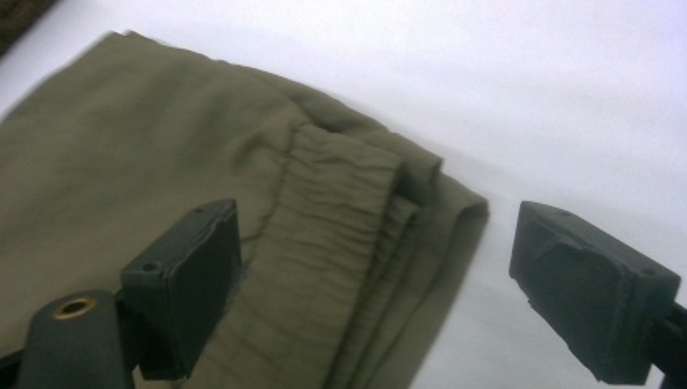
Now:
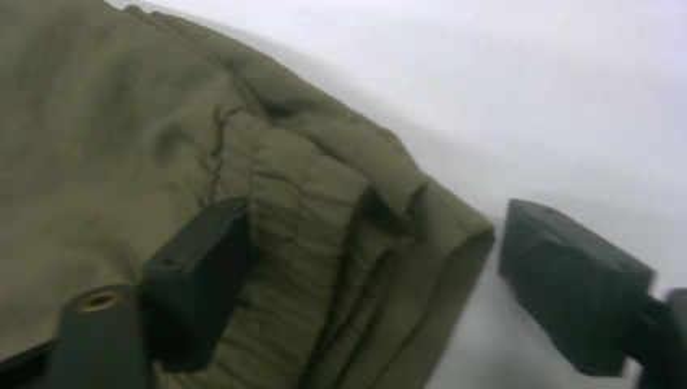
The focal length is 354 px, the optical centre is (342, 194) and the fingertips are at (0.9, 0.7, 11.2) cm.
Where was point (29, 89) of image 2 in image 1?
[141, 119]
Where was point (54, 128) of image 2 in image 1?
[157, 146]
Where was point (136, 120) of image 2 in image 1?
[223, 136]
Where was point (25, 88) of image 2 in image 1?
[138, 118]
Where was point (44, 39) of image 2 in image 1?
[158, 83]
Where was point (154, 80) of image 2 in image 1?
[242, 107]
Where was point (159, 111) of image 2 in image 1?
[244, 127]
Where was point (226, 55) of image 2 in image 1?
[292, 92]
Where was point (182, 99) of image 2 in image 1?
[263, 118]
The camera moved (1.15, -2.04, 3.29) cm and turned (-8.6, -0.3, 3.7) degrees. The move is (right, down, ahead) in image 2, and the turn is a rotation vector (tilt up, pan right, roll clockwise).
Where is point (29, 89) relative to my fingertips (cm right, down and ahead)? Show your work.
Match in image 1: (141, 119)
Lens distortion: small
Corrected for the turn = (141, 119) rotated by (8.6, 0.3, -3.7) degrees = (129, 75)
Parallax in x = 129 - 29 = 100 px
Pixels from centre = 129 - 342 = -213 px
Depth = (focal length · move right - pixels from centre · move ahead) / parallax = (354 · 1.15 - (-213) · 3.29) / 100 = (407.1 - (-700.77)) / 100 = 1107.87 / 100 = 11.1 cm
Right of the camera = (x - centre x) · depth / focal length = (29 - 342) · 11.1 / 354 = -9.8 cm
Down from the camera = (y - centre y) · depth / focal length = (89 - 194) · 11.1 / 354 = -3.3 cm
From the fingertips = (right, down, depth) - fingertips = (-9.8, -3.3, 11.1) - (0.9, 0.7, 11.2) = (-10.7, -4.0, -0.1) cm
Between the fingers? no
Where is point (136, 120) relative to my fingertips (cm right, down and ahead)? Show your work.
Match in image 1: (223, 136)
Lens distortion: small
Corrected for the turn = (223, 136) rotated by (8.6, 0.3, -3.7) degrees = (216, 88)
Parallax in x = 216 - 136 = 80 px
Pixels from centre = 216 - 342 = -126 px
Depth = (focal length · move right - pixels from centre · move ahead) / parallax = (354 · 1.15 - (-126) · 3.29) / 80 = (407.1 - (-414.54)) / 80 = 821.64 / 80 = 10.3 cm
Right of the camera = (x - centre x) · depth / focal length = (136 - 342) · 10.3 / 354 = -6.0 cm
Down from the camera = (y - centre y) · depth / focal length = (120 - 194) · 10.3 / 354 = -2.2 cm
From the fingertips = (right, down, depth) - fingertips = (-6.0, -2.2, 10.3) - (0.9, 0.7, 11.2) = (-6.9, -2.9, -0.9) cm
Between the fingers? no
